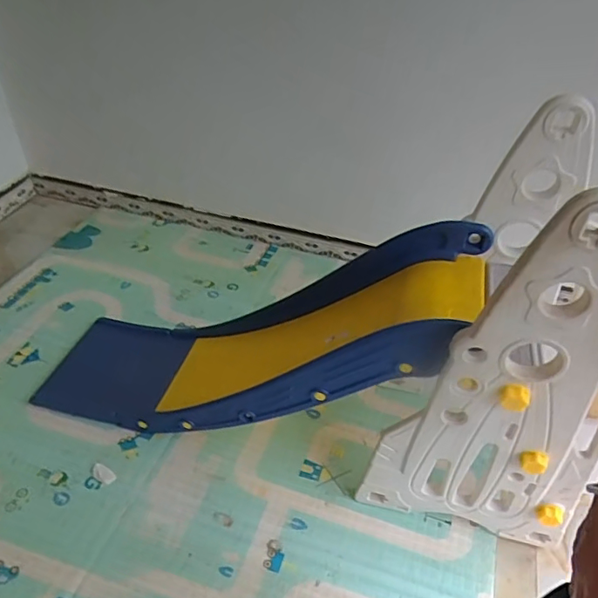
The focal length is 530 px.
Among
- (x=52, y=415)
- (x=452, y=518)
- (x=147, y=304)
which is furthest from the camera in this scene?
(x=147, y=304)

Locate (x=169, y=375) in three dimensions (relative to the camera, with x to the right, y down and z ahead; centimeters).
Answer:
(-38.3, 22.8, 156.0)

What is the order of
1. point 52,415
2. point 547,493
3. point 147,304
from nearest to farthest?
point 547,493, point 52,415, point 147,304

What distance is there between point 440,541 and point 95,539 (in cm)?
80.8

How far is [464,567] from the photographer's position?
1181 mm

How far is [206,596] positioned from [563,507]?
2.628 ft

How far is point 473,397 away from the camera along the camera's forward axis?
39.21 inches

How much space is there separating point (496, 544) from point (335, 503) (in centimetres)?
39.8

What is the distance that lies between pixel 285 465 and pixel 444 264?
2.151 ft

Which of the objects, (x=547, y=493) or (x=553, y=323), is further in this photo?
(x=547, y=493)

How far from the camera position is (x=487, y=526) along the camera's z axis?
1.237 m

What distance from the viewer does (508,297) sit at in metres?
0.847

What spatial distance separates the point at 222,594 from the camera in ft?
3.616

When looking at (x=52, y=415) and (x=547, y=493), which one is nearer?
(x=547, y=493)

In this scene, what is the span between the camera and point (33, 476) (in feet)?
4.324

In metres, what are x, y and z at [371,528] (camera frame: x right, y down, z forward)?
(0.175, 0.552, 1.232)

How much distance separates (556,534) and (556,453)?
0.305 m

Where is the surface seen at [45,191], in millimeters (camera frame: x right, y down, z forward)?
(-1137, -479, 2426)

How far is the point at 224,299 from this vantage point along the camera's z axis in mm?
1892

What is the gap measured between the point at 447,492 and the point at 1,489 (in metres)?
1.083

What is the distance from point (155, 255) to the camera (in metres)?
2.097

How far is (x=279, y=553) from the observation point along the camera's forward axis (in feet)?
3.863

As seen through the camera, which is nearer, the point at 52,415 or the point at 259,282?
the point at 52,415
